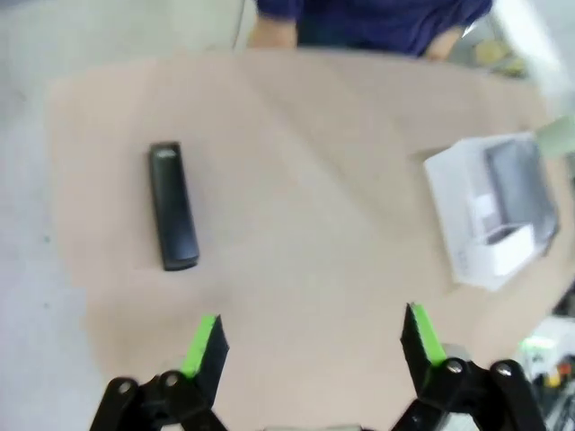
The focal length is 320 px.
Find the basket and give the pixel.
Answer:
(449, 192)

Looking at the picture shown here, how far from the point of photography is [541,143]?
1.868ft

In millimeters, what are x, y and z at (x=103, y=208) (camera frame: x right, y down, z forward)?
(-187, -24, 281)

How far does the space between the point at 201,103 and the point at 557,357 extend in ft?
4.160

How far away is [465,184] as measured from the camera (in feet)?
1.293

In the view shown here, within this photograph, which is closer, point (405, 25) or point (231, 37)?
point (405, 25)

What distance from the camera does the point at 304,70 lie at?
397 millimetres

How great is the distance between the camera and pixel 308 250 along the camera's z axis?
368 mm

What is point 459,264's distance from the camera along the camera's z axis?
44.0cm

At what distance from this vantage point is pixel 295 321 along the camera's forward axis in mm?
352

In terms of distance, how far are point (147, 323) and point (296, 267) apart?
6.74 inches

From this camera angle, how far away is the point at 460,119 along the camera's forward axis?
53.0 centimetres

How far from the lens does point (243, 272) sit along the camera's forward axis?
1.096ft

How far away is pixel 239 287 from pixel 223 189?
10.4cm

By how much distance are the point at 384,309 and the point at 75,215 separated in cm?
37.6

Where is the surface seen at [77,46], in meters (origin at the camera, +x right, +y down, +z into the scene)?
(-0.856, -0.739, 0.927)

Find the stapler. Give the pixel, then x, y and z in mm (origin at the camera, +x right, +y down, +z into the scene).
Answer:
(172, 206), at (-104, -22, 265)

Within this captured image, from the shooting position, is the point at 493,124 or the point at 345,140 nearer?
the point at 345,140

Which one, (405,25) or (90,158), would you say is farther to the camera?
(405,25)
